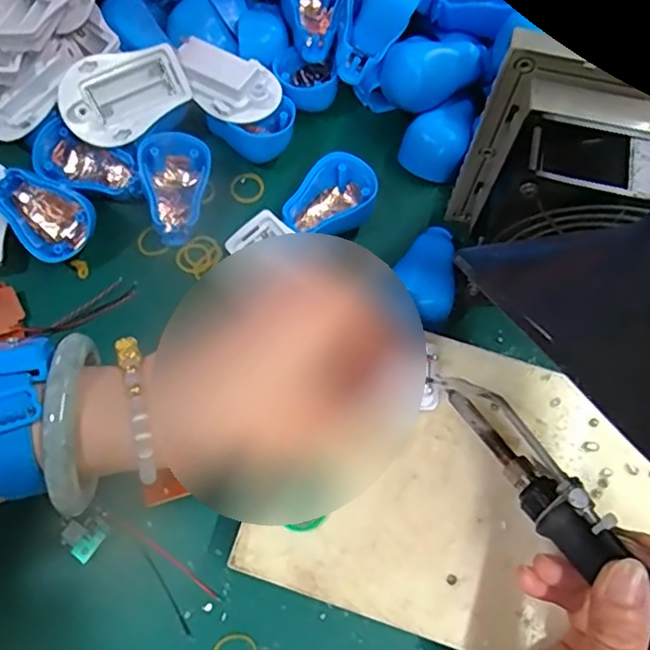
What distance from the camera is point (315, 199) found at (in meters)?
0.419

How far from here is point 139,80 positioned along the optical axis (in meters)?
0.408

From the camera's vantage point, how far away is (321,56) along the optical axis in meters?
0.437

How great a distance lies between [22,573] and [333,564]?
170mm

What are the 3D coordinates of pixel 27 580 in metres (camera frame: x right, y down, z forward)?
(-0.159, 0.137, 0.334)

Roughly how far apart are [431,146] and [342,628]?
1.001ft

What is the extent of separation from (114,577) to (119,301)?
16.3 cm

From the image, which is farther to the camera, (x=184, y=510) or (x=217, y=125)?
(x=217, y=125)

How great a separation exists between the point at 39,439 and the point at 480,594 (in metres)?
0.216

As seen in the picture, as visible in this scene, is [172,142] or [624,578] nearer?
[624,578]

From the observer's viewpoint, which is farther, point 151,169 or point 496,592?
point 151,169

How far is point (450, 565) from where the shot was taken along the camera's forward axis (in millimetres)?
308

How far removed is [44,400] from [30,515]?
16.2cm

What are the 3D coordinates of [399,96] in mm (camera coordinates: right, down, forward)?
(50, -153, 419)

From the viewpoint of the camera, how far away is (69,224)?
1.316 feet

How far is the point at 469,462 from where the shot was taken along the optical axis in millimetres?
322

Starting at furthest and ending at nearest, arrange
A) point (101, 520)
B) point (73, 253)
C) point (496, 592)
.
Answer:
point (73, 253), point (101, 520), point (496, 592)

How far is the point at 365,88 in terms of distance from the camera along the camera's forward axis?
1.415 feet

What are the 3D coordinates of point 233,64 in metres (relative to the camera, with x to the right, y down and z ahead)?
(-0.061, -0.172, 0.414)

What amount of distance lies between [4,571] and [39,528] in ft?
0.092

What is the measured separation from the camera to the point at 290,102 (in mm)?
416

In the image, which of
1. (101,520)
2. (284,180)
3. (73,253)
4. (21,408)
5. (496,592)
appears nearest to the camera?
(21,408)

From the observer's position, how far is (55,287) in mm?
398
